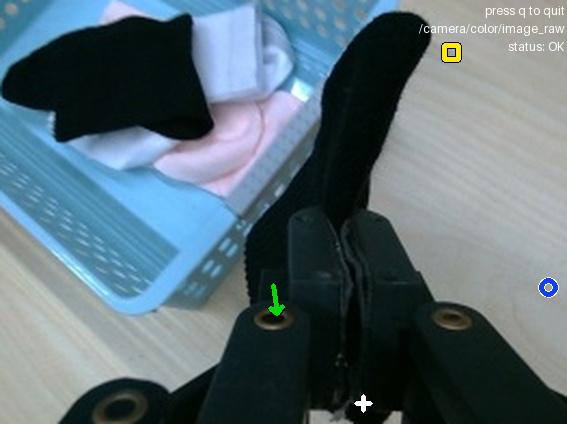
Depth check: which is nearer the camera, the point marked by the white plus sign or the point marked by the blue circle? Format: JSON {"result": "point marked by the white plus sign"}
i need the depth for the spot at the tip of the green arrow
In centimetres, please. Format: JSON {"result_cm": 7.1}
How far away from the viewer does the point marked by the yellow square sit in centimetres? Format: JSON {"result_cm": 31.2}
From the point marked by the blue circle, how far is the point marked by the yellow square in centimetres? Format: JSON {"result_cm": 16.3}
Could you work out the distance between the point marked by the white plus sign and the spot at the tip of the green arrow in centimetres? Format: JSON {"result_cm": 2.5}
